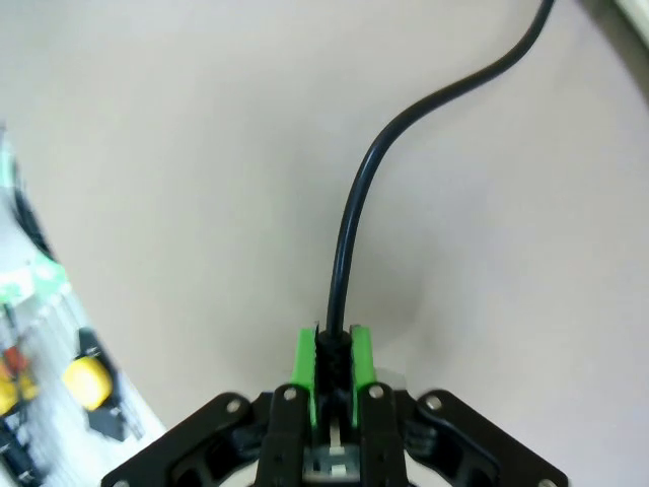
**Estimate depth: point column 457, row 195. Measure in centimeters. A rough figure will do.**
It's 18 centimeters away.

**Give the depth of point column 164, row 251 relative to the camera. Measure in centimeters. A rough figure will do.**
Roughly 21 centimeters from the viewpoint.

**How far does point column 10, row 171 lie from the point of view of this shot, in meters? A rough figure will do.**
Its depth is about 0.34 meters.

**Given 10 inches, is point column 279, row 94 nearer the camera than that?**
yes

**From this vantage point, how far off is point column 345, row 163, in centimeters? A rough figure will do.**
19 centimeters, roughly.

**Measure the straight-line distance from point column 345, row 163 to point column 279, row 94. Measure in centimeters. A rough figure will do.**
The distance is about 5 centimeters.

